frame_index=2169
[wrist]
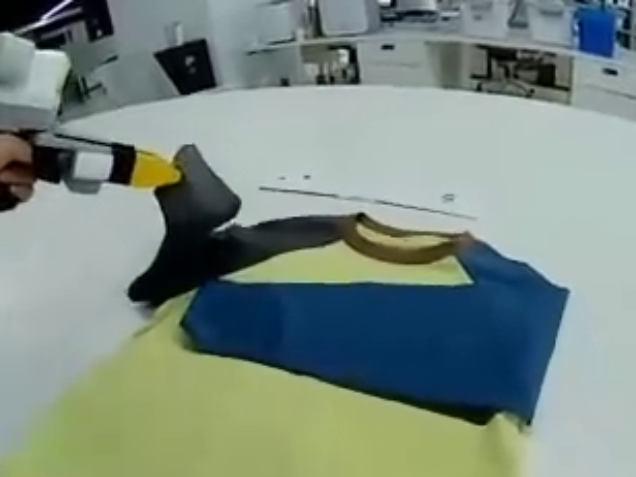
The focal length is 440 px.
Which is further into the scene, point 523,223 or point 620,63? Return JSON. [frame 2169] {"answer": "point 620,63"}
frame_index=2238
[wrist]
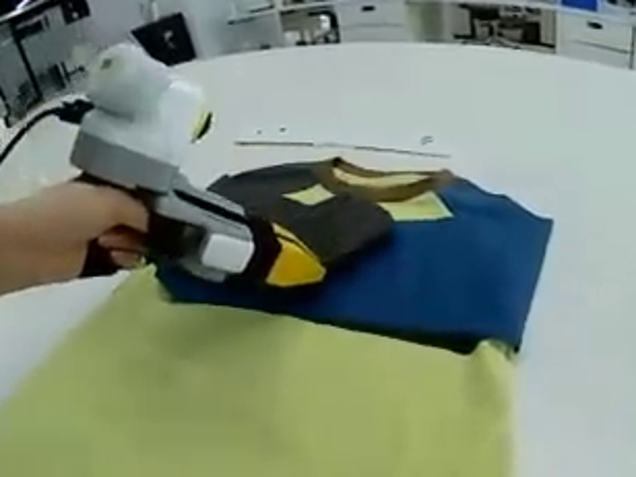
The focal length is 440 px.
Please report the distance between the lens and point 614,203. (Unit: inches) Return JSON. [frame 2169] {"answer_in": 18.3}
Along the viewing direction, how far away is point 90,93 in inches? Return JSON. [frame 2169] {"answer_in": 213.8}
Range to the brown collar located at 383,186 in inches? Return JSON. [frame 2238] {"answer_in": 16.0}
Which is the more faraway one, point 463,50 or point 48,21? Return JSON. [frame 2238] {"answer": "point 48,21"}
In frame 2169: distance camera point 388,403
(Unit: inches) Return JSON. {"answer_in": 10.6}
